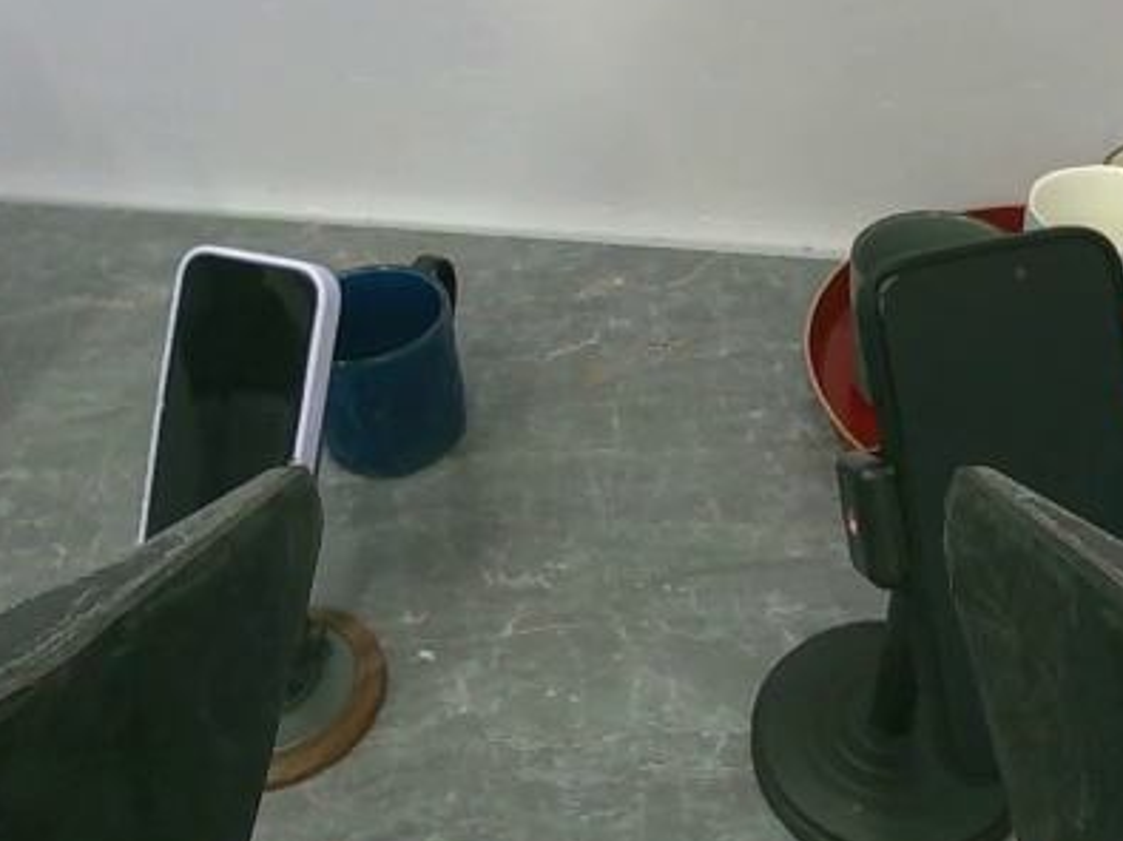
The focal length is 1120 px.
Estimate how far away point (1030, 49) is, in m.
0.671
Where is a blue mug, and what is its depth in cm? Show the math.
Location: (399, 382)
Edge pixels: (395, 265), (395, 475)
Size in the image = 475 - 265 = 210 px
Real size ~ 11.6 cm
Distance from the camera = focal length * real size / size in the image = 1120 * 11.6 / 210 = 61.9 cm
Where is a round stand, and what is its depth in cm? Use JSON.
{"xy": [871, 799], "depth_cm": 42.7}
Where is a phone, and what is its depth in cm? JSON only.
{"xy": [254, 316], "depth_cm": 43.9}
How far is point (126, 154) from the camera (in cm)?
87.8
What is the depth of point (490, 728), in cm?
48.1
